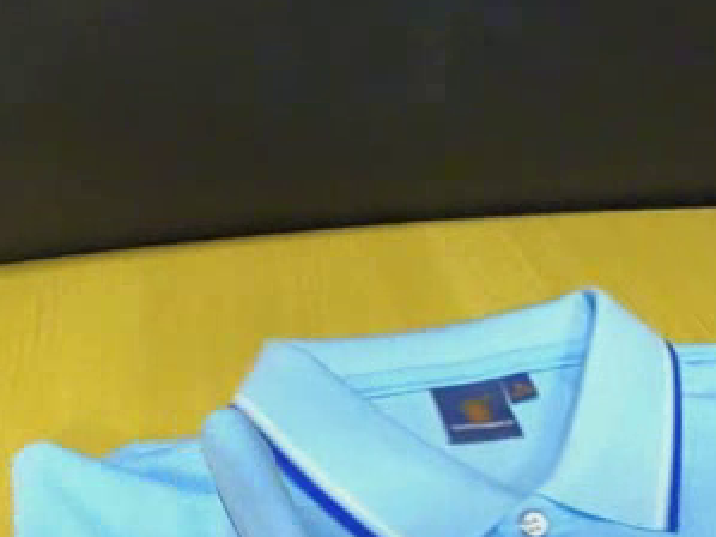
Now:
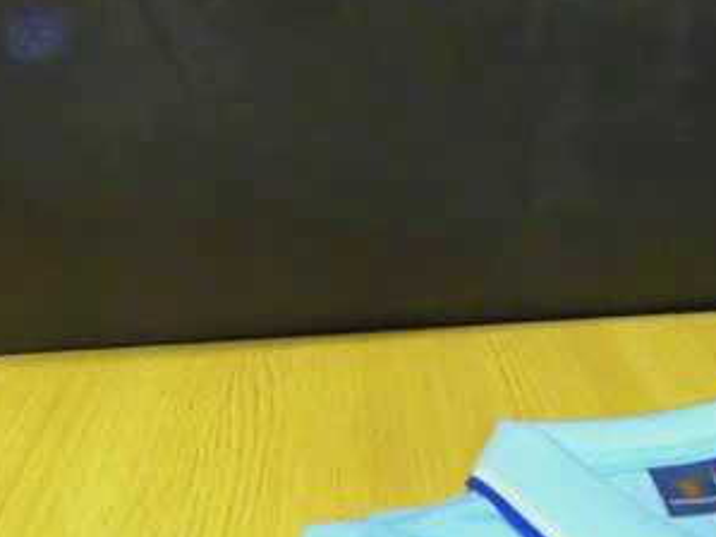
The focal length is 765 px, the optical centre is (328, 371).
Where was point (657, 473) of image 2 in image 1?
[440, 394]
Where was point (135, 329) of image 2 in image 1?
out of view
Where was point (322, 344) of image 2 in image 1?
[106, 265]
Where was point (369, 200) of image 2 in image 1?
[144, 112]
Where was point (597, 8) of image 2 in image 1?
out of view
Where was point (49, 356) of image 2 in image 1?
out of view
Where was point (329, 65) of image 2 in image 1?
out of view
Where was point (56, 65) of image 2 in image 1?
out of view
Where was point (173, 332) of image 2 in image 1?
out of view
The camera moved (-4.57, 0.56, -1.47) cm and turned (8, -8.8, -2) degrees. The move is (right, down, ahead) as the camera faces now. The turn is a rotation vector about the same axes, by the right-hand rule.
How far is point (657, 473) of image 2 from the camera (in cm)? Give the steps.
Same point in image 1: (440, 394)
Lens distortion: too large to triangulate
Estimated depth ≈ 27.5 cm
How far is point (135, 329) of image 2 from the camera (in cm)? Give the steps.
Same point in image 1: out of view, so can't triangulate
Estimated depth ≈ 38.4 cm
